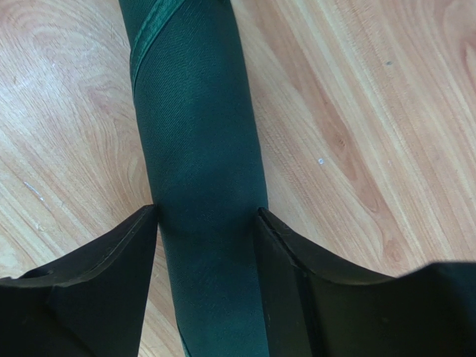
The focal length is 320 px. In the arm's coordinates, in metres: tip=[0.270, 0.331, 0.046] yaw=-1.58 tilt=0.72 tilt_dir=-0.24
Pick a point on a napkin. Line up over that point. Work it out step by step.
Napkin: pixel (196, 134)
Spot straight below the gripper: (203, 214)
Gap right in the picture ≈ -0.003 m
Gap up in the picture ≈ 0.038 m
Picture right, in the arm's axes = (cos(yaw), sin(yaw)) = (cos(-1.58), sin(-1.58)) = (-0.009, -1.000)
Picture up, in the arm's axes = (-sin(yaw), cos(yaw)) = (1.000, -0.009)
Move = gap right * picture right + gap up * picture up = -0.003 * (-0.009, -1.000) + 0.038 * (1.000, -0.009) = (0.038, 0.003) m
New position = tip + move = (0.270, 0.331) + (0.038, 0.003) = (0.308, 0.334) m
Distance to move = sqrt(0.038^2 + 0.003^2) = 0.038 m
Already lined up (within 0.02 m)? 0.038 >= 0.02, so no
